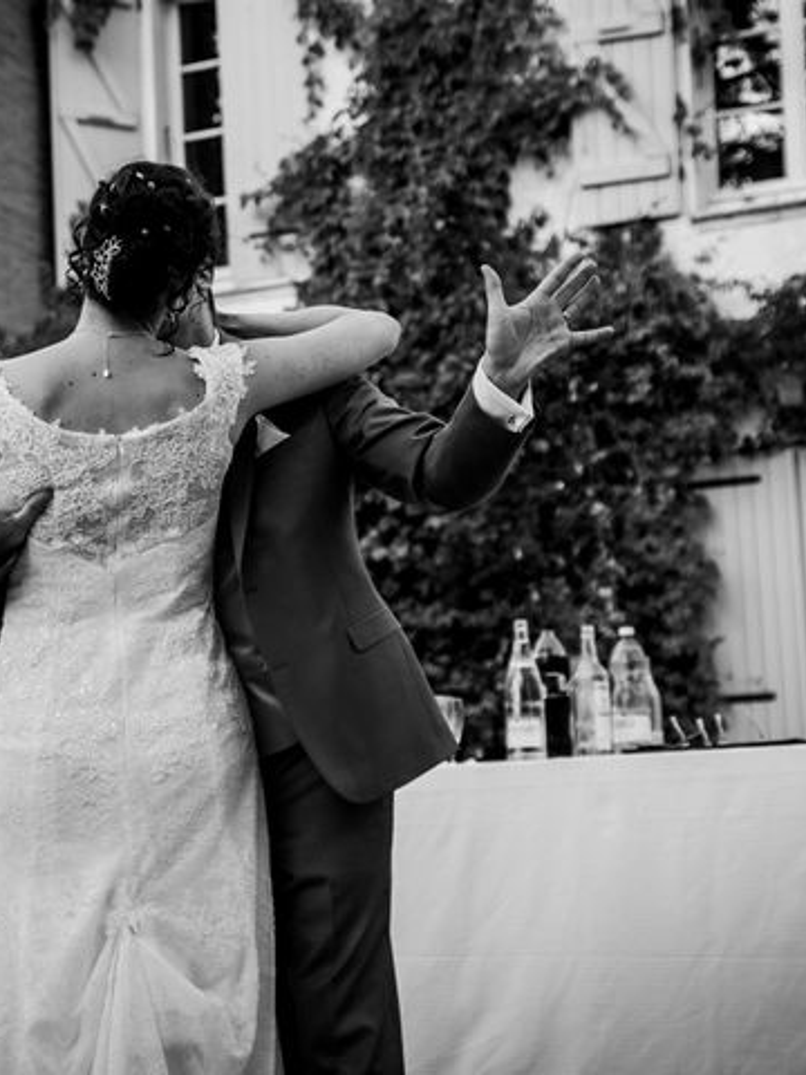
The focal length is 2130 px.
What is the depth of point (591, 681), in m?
4.984
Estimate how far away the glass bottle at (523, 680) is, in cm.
510.9
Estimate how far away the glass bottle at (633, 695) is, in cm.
527.0
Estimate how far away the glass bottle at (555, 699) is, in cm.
503.9
